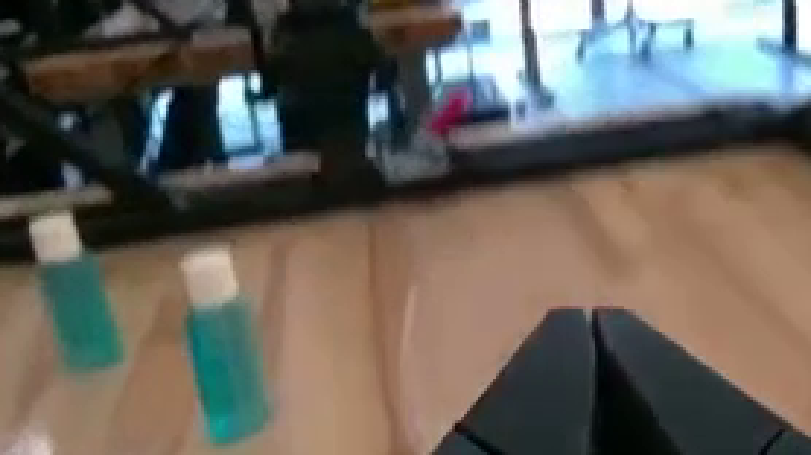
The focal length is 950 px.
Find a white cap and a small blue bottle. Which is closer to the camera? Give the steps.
White cap: at (211, 281), depth ≈ 44.2 cm
Small blue bottle: at (68, 266), depth ≈ 51.6 cm
Depths: 44.2 < 51.6
Closer to the camera: white cap
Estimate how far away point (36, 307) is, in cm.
63.3
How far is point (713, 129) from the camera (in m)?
0.797
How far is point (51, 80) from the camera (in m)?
1.603
